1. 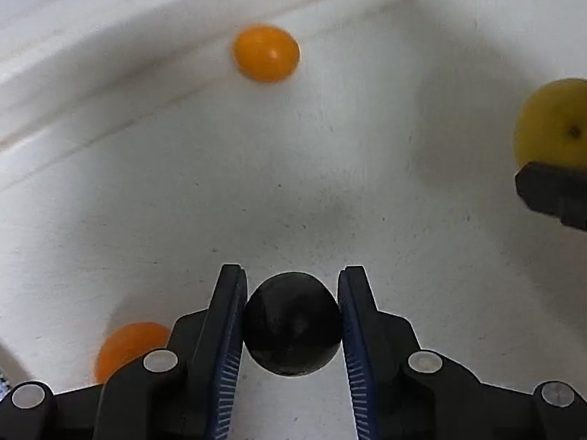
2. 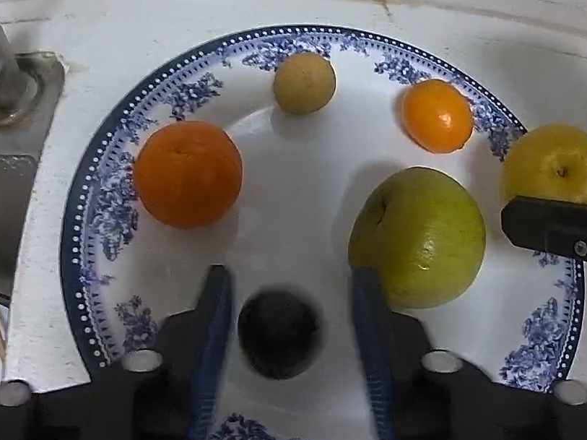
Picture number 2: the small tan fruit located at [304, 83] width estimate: 2.8 centimetres
